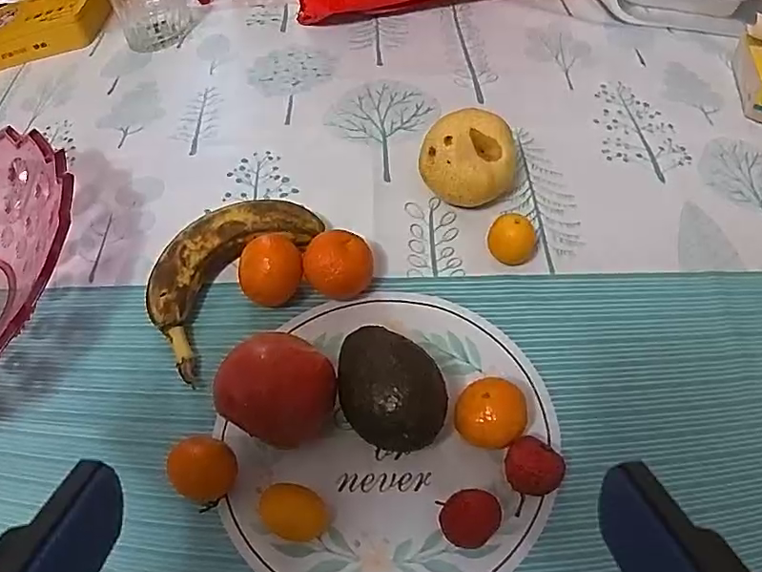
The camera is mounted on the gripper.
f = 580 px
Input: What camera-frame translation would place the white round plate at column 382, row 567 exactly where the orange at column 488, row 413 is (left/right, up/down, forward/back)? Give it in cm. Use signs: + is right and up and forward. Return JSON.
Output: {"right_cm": 5.6, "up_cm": 8.4, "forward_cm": 1.0}
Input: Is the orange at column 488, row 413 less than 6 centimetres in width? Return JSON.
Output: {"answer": true}
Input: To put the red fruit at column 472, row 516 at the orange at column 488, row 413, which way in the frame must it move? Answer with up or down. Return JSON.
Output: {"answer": "up"}
